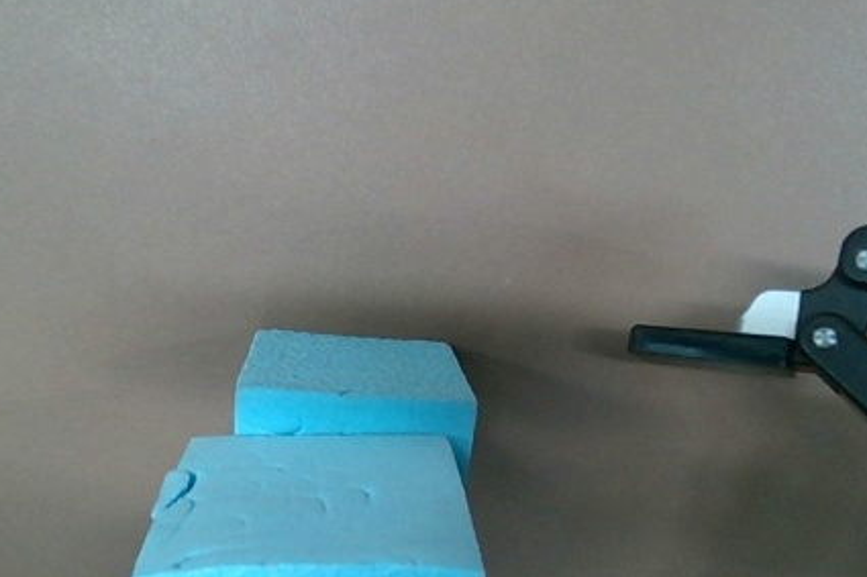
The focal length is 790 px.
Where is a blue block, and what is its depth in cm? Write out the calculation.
Pixel: (307, 384)
Edge pixels: (242, 369), (474, 414)
Size in the image = sqrt((474 - 242)^2 + (414 - 369)^2) = 236 px
True size ≈ 5.5 cm
Distance = focal length * true size / size in the image = 790 * 5.5 / 236 = 18.4 cm
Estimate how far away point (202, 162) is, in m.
0.23
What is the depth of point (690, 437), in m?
0.26
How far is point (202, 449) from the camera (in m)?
0.16
